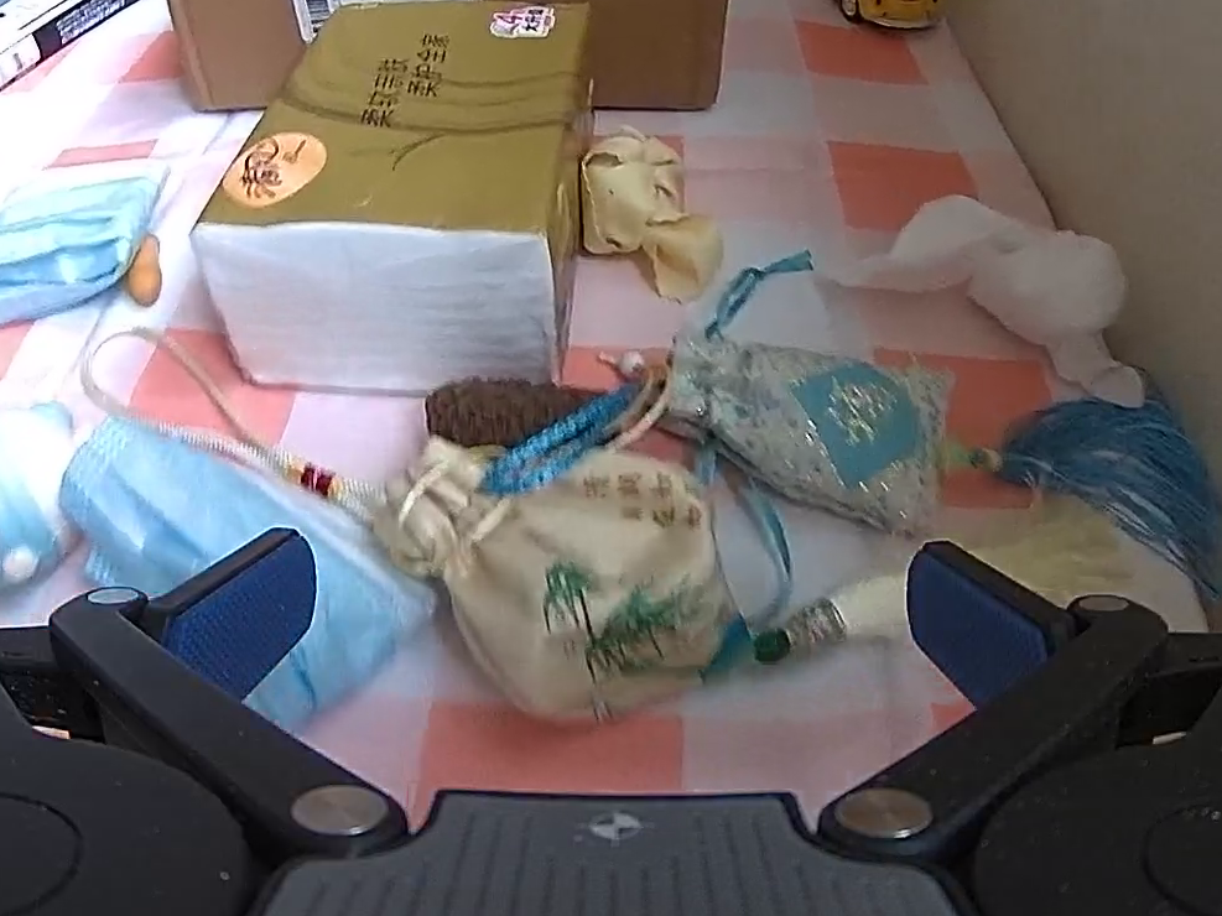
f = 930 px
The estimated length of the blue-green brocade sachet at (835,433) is 7.0 centimeters.
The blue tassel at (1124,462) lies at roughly 23.1 centimeters from the camera.
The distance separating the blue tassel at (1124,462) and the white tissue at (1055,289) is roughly 5.5 centimeters.
